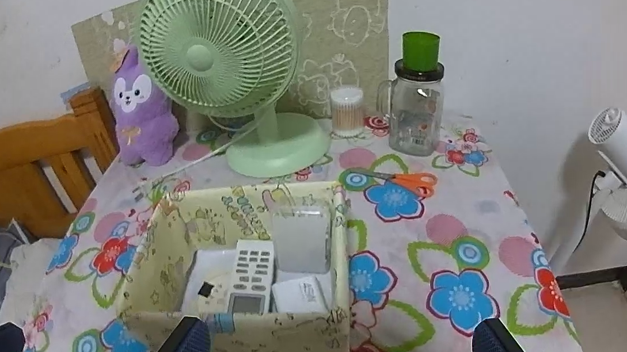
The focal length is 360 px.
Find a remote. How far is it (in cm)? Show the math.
Location: (255, 257)
Edge pixels: (231, 275), (273, 279)
Size in the image = √((273 − 231)² + (279 − 275)²) = 42 px
Real size ≈ 4.4 cm
Distance = focal length × real size / size in the image = 360 × 4.4 / 42 = 37.7 cm
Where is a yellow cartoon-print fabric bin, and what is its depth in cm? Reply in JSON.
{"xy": [197, 218], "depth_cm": 37.2}
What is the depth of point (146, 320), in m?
0.247
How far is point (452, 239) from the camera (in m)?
0.419
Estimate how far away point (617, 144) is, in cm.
49.0
